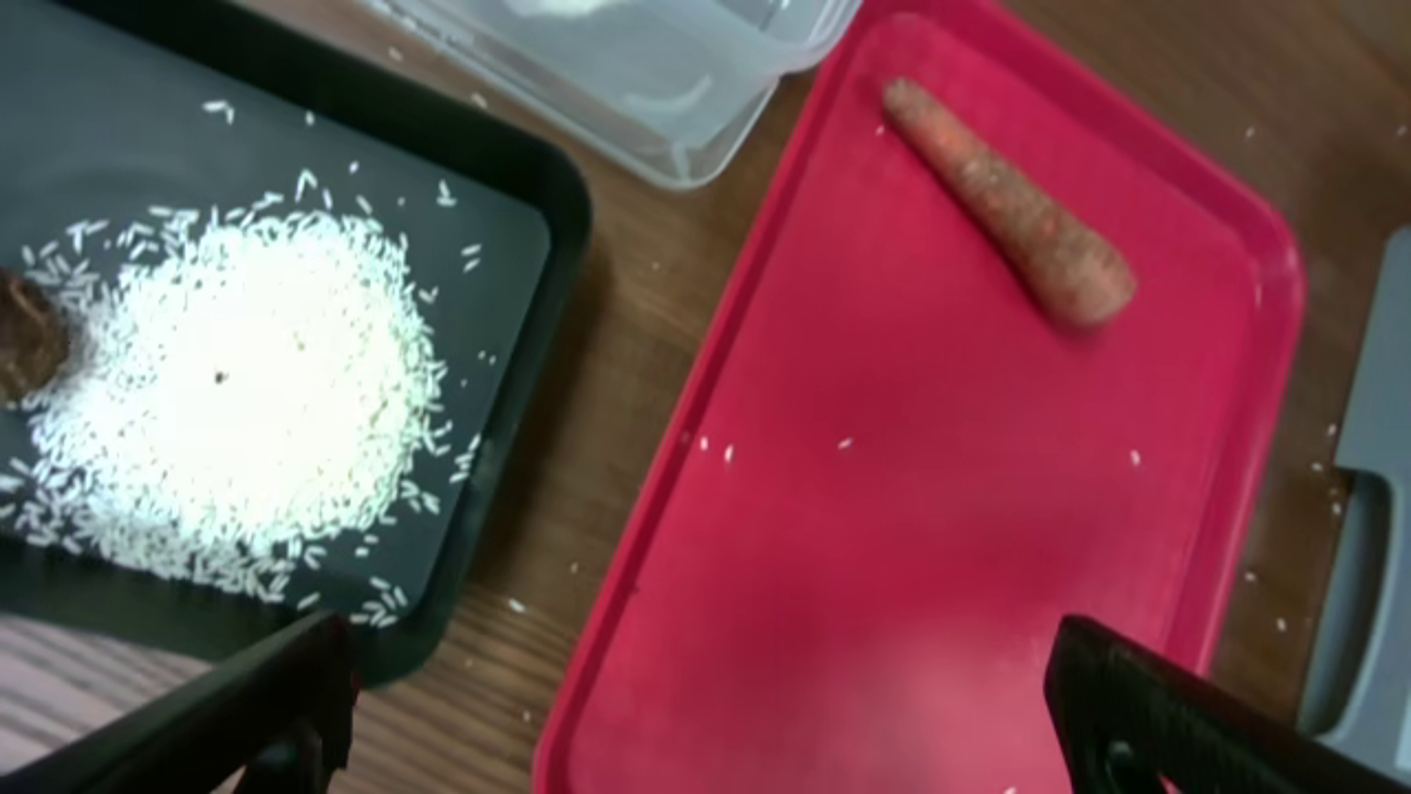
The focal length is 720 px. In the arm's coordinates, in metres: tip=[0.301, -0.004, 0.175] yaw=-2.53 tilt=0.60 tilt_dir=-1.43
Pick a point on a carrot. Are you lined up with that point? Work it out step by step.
Carrot: pixel (1070, 265)
Going straight down, the gripper lands at: (558, 518)
Gap right in the picture ≈ 0.220 m
Gap up in the picture ≈ 0.110 m
Picture right, in the arm's axes = (cos(yaw), sin(yaw)) = (cos(-2.53), sin(-2.53)) = (-0.819, -0.574)
Picture up, in the arm's axes = (-sin(yaw), cos(yaw)) = (0.574, -0.819)
Move = gap right × picture right + gap up × picture up = 0.220 × (-0.819, -0.574) + 0.110 × (0.574, -0.819) = (-0.117, -0.216) m
Goal = tip + move = (0.301, -0.004) + (-0.117, -0.216) = (0.184, -0.220) m
Distance to move = √((-0.117)² + (-0.216)²) = 0.246 m
Lined up (within 0.02 m)? 0.246 ≥ 0.02, so no
